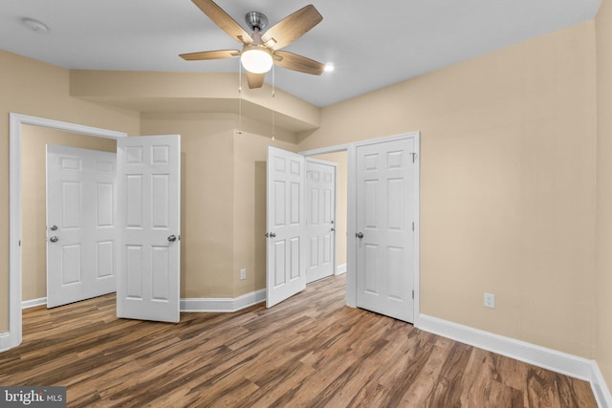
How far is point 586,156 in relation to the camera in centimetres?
197

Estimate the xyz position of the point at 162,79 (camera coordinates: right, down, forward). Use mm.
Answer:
(-1515, -1309, 2822)

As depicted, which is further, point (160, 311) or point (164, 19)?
point (160, 311)

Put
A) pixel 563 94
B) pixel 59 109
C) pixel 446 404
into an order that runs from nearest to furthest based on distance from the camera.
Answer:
pixel 446 404 → pixel 563 94 → pixel 59 109

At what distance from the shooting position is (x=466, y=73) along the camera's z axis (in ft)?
8.33

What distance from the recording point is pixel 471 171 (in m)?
2.52

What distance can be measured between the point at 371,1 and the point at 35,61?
3074 mm

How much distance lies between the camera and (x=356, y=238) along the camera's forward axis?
11.1 ft

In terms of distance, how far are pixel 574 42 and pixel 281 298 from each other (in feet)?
12.1

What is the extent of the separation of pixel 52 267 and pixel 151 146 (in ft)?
6.82

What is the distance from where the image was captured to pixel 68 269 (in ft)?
11.4

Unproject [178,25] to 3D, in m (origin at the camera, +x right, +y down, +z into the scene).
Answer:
(-0.98, -1.38, 2.07)

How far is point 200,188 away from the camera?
3242mm

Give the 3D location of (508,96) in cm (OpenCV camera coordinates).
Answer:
(175, -93, 232)

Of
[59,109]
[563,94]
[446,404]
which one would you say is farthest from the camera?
[59,109]

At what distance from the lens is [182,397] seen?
1.79 m

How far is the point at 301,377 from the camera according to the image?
201 centimetres

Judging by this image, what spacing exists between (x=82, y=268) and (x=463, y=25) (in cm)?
498

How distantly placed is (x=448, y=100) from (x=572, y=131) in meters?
0.99

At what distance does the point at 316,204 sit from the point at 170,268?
234cm

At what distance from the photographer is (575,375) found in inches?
78.4

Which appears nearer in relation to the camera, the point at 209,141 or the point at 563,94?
the point at 563,94

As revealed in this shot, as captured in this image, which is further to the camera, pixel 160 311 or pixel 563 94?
pixel 160 311
